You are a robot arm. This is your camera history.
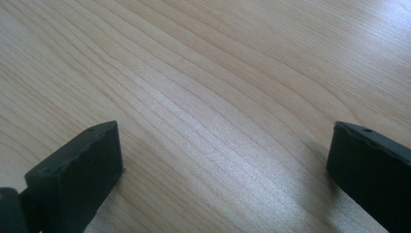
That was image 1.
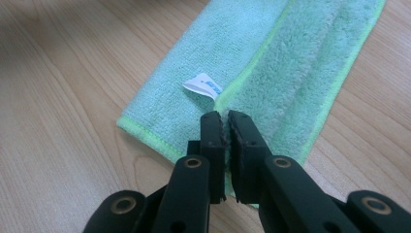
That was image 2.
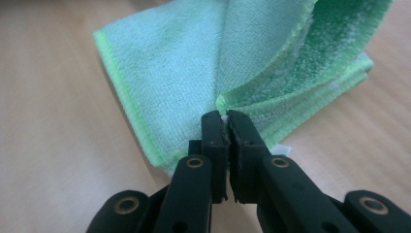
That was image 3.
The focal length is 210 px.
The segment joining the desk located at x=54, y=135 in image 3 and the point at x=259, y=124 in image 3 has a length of 12.4 centimeters.
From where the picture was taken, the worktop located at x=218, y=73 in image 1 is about 12.1 centimeters away.
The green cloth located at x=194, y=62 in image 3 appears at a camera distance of 11.6 centimeters.
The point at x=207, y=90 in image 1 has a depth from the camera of 11.6 centimeters.
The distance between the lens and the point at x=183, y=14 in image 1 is 14.3 centimeters.
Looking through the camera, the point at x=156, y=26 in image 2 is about 18.0 centimeters away.
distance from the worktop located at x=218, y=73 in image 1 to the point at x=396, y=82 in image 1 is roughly 10.0 centimeters
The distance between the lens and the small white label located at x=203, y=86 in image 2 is 13.7 centimeters.
